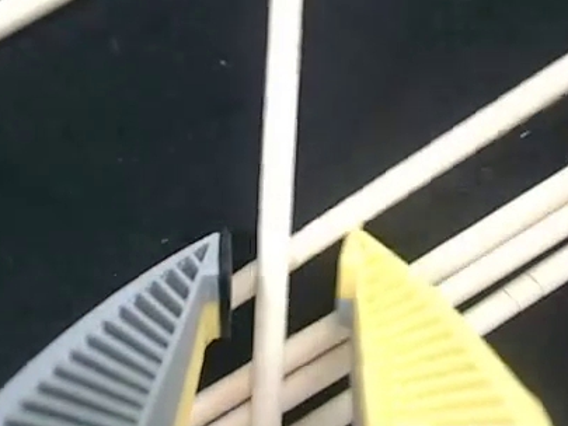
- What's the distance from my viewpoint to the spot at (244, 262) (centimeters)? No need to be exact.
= 14
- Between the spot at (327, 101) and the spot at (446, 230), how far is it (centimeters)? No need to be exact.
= 4
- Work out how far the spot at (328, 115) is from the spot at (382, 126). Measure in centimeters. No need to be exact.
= 1
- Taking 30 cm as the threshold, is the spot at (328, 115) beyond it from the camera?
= no
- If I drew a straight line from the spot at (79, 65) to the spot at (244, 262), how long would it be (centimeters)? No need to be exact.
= 5
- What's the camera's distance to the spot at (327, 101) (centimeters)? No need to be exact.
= 13
